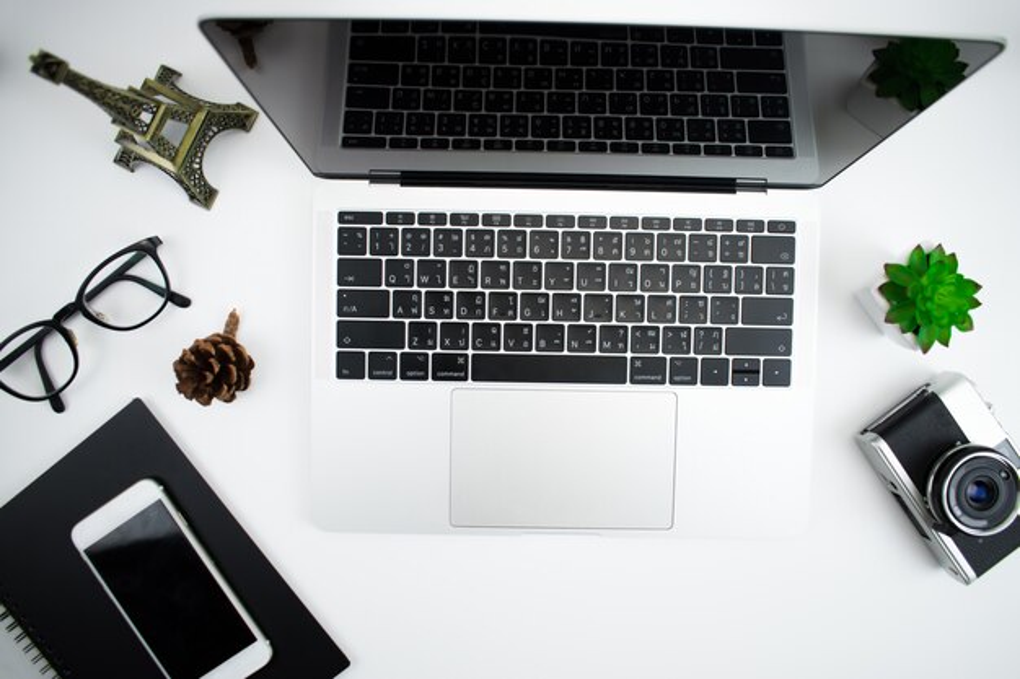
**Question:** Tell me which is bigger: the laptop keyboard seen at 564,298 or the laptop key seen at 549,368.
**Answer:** The laptop keyboard

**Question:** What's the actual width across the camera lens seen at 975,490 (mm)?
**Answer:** 54 millimetres

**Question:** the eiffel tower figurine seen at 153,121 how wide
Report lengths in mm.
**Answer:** 61 millimetres

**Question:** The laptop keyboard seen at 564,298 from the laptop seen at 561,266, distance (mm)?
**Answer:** 19 millimetres

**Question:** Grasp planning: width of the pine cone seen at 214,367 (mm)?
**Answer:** 54 millimetres

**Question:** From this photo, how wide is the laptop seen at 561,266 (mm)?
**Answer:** 299 millimetres

